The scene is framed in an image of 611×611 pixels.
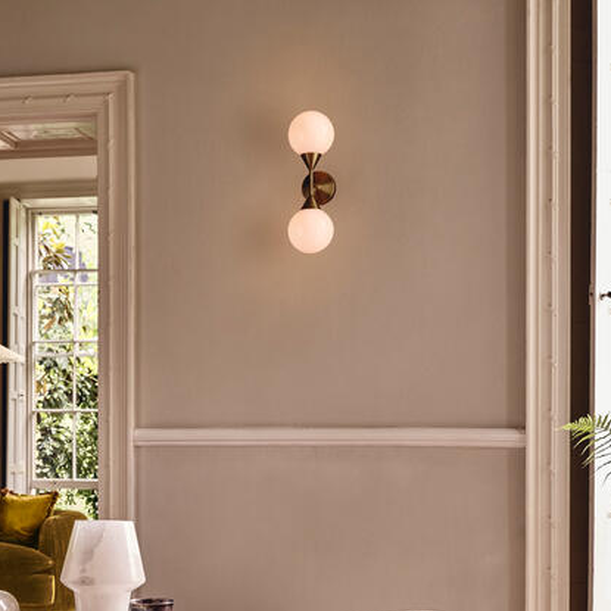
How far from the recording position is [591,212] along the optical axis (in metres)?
4.14

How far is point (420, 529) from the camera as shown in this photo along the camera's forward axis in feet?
14.0

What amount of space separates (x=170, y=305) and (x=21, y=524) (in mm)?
3680

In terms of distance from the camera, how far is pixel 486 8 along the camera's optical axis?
4273 mm

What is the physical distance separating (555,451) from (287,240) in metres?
1.12

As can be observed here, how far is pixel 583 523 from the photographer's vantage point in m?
4.15

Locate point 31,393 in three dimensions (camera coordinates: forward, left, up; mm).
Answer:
(9207, 1935, -624)

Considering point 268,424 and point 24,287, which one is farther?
point 24,287

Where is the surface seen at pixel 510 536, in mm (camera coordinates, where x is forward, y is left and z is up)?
(4201, -644, -728)

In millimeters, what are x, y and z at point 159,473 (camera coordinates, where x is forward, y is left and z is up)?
(4494, 500, -574)

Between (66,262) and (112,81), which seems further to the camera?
(66,262)

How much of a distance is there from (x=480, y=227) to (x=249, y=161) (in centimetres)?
82

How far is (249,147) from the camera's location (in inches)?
176

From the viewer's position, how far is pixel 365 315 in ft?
14.3

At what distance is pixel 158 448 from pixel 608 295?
1588 mm

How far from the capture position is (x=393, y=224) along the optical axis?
14.3ft

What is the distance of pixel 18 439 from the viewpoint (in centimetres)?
918

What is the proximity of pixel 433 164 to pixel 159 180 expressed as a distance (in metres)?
0.95

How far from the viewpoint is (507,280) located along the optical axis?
4.23 m

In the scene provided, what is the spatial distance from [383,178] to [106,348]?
3.69 ft

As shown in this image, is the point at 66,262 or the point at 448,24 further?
the point at 66,262
